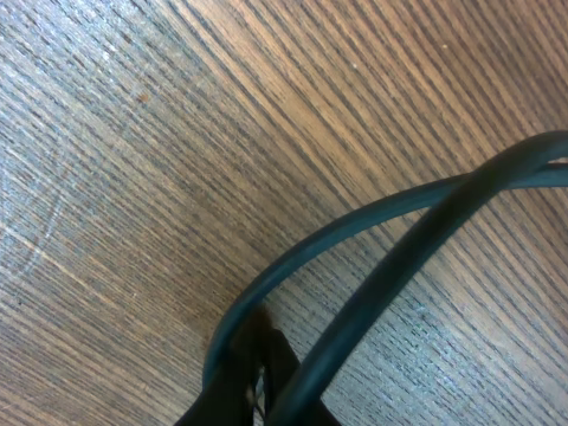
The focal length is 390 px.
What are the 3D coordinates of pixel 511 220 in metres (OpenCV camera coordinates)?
(0.060, 0.002, 0.104)

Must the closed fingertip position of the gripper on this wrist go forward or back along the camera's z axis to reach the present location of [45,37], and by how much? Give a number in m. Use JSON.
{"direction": "back", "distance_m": 0.021}

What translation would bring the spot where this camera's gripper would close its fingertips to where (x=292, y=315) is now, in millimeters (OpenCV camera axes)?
(9, -8, 4)

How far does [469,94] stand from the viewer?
9.3cm

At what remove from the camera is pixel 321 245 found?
0.305 feet

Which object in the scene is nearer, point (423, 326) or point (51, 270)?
point (51, 270)

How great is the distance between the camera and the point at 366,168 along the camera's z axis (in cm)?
9.3

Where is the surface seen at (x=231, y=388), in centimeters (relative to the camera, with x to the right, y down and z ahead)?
(-0.9, 2.9, 6.4)

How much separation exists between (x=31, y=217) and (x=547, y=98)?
12.5cm

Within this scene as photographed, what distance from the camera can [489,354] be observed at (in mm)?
112

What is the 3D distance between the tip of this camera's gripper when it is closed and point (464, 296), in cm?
5.8

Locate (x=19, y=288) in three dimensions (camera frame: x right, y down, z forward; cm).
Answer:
(-6.2, 1.8, 8.5)

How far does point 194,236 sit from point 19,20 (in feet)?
0.185

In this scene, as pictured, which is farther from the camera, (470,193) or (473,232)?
(473,232)

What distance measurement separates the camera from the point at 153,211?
8.7 cm

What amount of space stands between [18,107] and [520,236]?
124 mm

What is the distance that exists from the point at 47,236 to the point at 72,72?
0.119 feet

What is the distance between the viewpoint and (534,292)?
111 millimetres

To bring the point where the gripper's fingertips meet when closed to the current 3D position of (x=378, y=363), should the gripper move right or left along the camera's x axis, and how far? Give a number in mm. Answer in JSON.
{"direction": "right", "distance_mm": 32}

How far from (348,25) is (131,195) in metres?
0.061

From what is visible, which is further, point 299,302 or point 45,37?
point 299,302

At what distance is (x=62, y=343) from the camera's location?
0.090m

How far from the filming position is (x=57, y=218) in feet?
0.273

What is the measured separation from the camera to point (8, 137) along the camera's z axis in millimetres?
77

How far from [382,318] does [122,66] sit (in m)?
0.088
